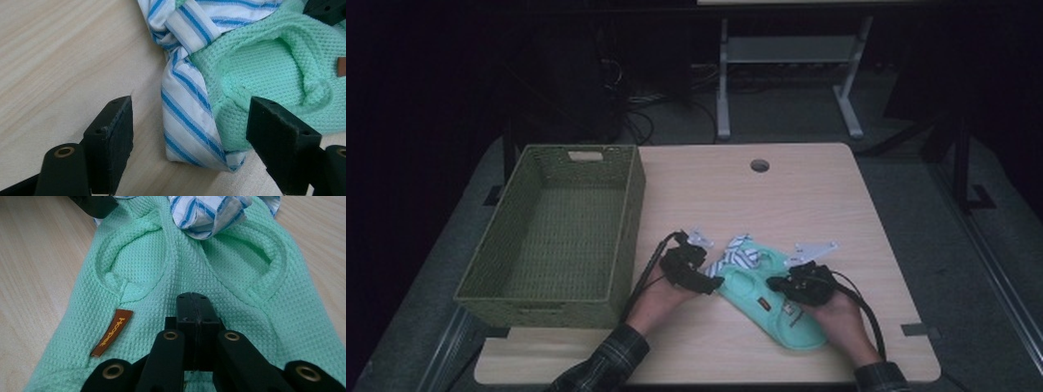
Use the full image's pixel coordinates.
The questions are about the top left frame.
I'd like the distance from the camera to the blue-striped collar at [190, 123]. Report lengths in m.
0.103 metres
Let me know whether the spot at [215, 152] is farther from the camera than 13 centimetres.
no
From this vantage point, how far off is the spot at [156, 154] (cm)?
11.3 centimetres
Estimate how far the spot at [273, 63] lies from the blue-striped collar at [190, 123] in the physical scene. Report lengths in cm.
7.7 centimetres
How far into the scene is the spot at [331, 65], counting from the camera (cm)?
13.5 centimetres
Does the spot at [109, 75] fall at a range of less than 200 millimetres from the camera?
yes
